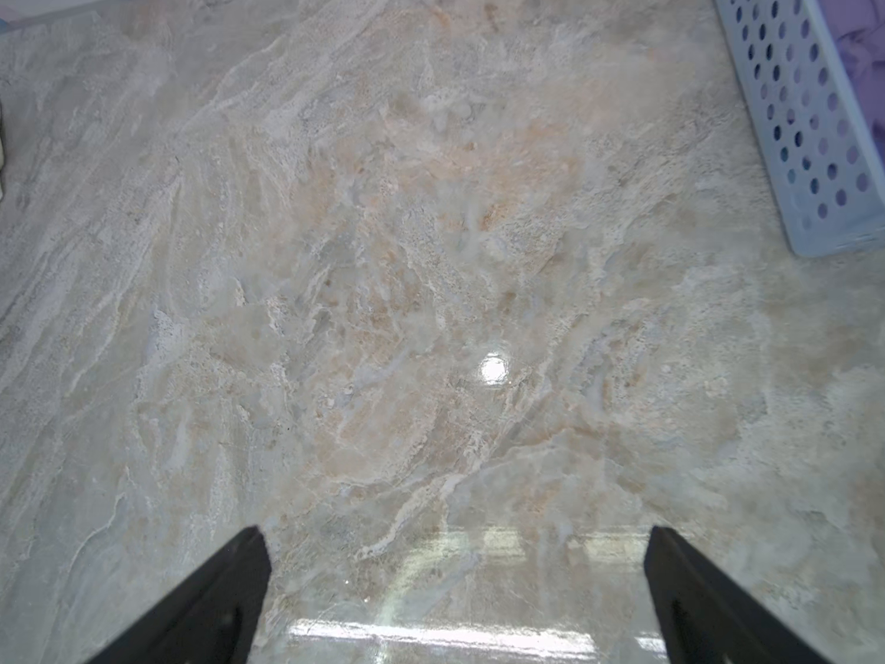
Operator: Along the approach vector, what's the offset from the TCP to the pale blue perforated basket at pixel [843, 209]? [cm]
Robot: 15.3
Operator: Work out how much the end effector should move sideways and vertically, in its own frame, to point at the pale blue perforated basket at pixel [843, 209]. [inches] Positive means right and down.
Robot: [7.8, -1.7]
